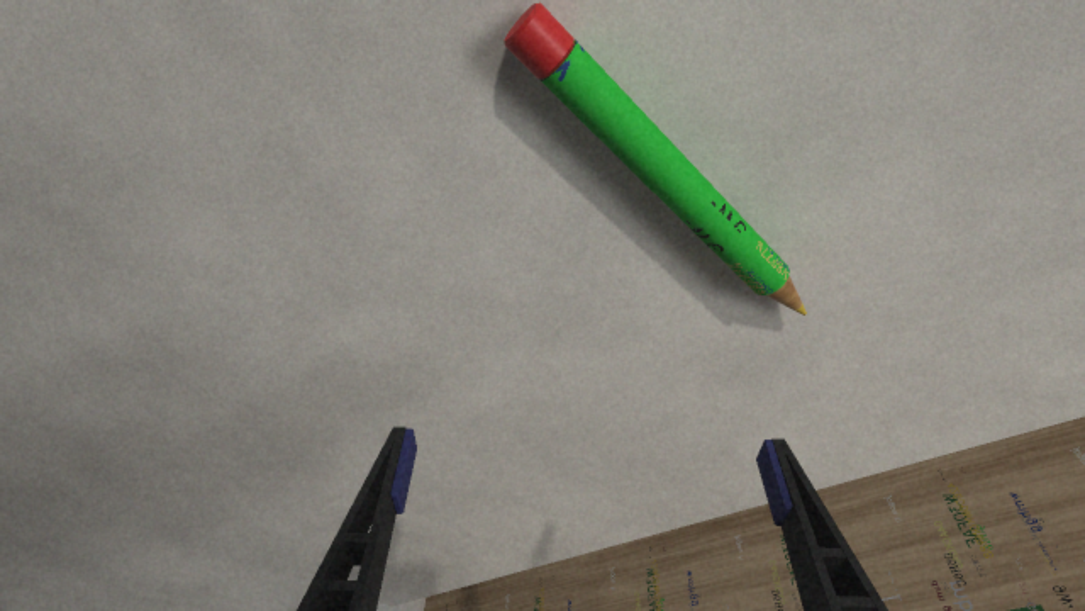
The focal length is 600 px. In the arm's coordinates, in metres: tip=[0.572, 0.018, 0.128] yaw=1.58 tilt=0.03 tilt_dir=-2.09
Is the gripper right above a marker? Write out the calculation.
Marker: pixel (646, 151)
Spot straight below the gripper: (585, 208)
Error right in the image ≈ 0.015 m
Error up in the image ≈ 0.029 m
Image right, in the arm's axes = (cos(yaw), sin(yaw)) = (cos(1.58), sin(1.58)) = (-0.009, 1.000)
Image up, in the arm's axes = (-sin(yaw), cos(yaw)) = (-1.000, -0.009)
Move = error right * image right + error up * image up = 0.015 * (-0.009, 1.000) + 0.029 * (-1.000, -0.009) = (-0.029, 0.015) m
New position = tip + move = (0.572, 0.018) + (-0.029, 0.015) = (0.543, 0.033) m
Length of the move = sqrt((-0.029)^2 + 0.015^2) = 0.033 m
Lined up (within 0.02 m)? 0.033 >= 0.02, so no
